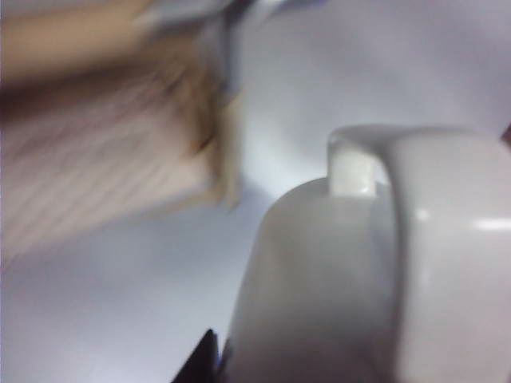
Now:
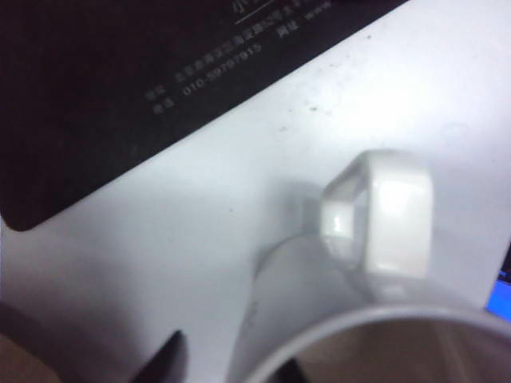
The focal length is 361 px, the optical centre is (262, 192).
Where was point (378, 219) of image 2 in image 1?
moved
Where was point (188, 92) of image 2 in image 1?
out of view
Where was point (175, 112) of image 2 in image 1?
out of view
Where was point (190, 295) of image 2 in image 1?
[291, 60]
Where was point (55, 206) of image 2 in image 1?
out of view
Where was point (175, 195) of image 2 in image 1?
out of view
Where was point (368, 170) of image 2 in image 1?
moved
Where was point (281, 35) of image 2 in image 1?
out of view
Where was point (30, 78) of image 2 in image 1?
out of view
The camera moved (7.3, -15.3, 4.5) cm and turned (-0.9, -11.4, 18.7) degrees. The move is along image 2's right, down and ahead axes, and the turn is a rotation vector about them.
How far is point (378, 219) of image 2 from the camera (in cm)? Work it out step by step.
In image 1: it moved, so can't triangulate
Depth ≈ 8.8 cm
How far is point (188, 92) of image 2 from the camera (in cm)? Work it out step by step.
In image 1: out of view, so can't triangulate
Depth ≈ 18.0 cm
